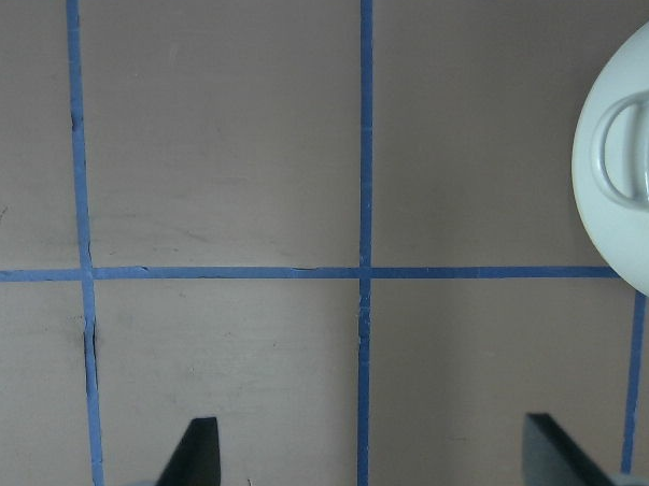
1. What distance separates the point at x=149, y=334 from the camera? Reply in plain English.
The scene depth at the point at x=149, y=334 is 43.5cm.
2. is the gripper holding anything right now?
No, nothing's in it.
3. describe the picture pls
Looking down at a brownish-grey surface marked with a grid of blue lines, with a round white lid-like object partly cut off at the right and two dark gripper fingertips at the bottom.
4. How far back from the lens is the spot near x=626, y=167? Reply in plain English.
The camera is separated from the spot near x=626, y=167 by 31.2cm.
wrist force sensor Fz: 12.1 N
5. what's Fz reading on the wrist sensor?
Fz is reading 12.1 N.
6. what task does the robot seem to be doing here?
Hard to say for sure, but it may be moving in to handle the round white object at the right edge.
